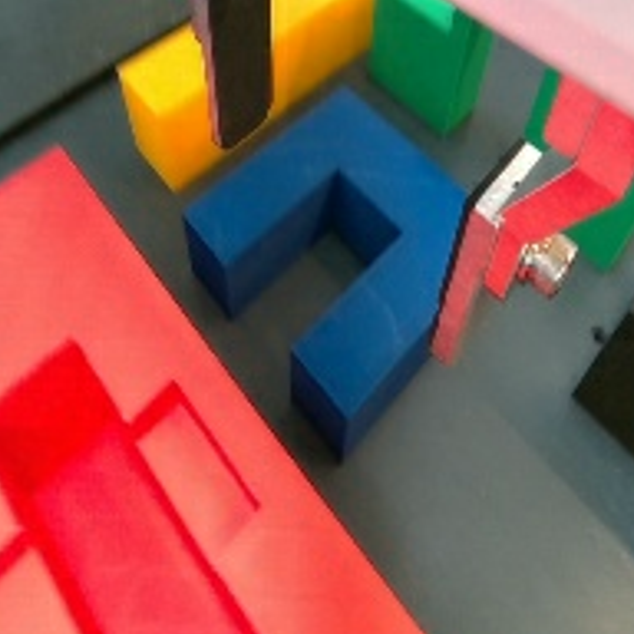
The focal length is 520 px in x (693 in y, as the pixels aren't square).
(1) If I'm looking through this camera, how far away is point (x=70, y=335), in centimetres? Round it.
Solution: 16 cm
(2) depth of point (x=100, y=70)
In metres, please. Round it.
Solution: 0.30 m
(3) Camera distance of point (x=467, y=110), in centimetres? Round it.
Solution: 30 cm
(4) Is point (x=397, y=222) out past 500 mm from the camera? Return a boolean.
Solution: false
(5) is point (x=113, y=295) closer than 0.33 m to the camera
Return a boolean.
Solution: true
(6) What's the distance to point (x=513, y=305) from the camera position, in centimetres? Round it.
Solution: 24 cm
